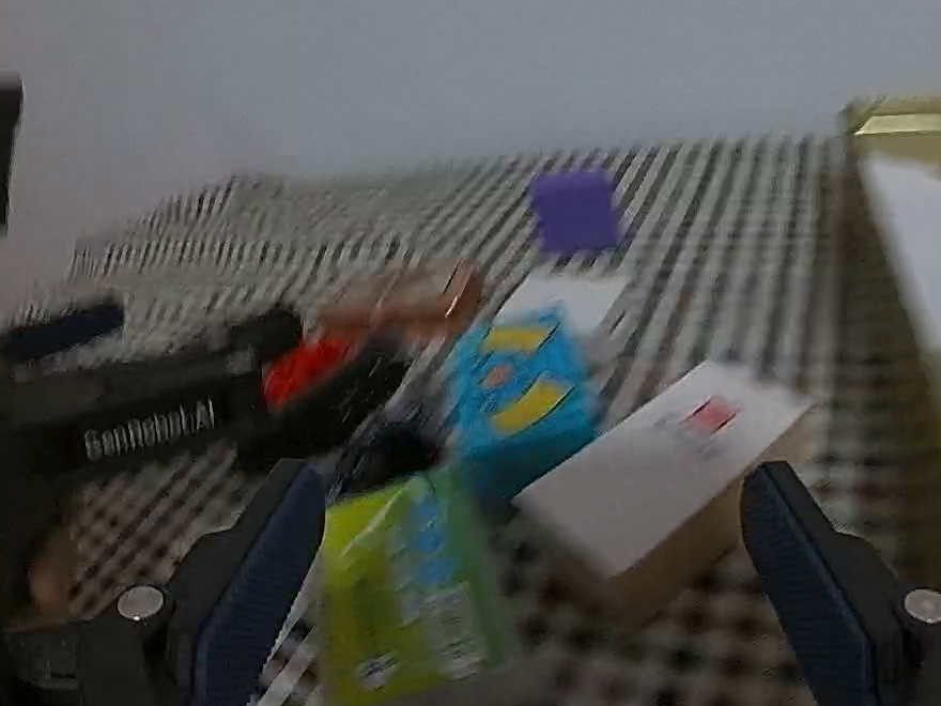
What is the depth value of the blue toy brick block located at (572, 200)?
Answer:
Roughly 31.9 cm
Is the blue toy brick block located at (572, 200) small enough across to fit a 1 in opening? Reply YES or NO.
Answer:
NO
